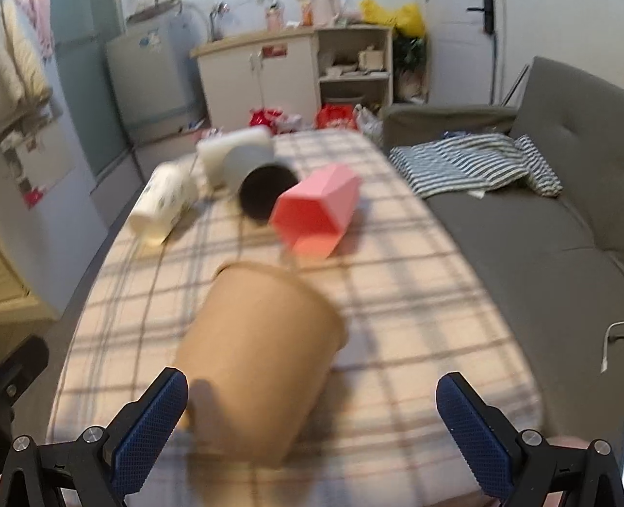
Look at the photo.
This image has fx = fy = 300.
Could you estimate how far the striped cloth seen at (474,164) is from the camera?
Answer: 77.3 centimetres, roughly.
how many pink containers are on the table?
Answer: There is one pink container on the table.
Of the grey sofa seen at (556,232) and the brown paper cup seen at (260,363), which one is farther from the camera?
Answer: The grey sofa, I'd say.
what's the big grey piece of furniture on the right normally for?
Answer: sitting or lounging
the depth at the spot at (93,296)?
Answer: About 26.7 centimetres from the camera.
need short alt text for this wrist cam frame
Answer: Cups and containers lying on a table in a living space
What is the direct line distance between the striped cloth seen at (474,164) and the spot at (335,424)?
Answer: Approximately 85.8 centimetres.
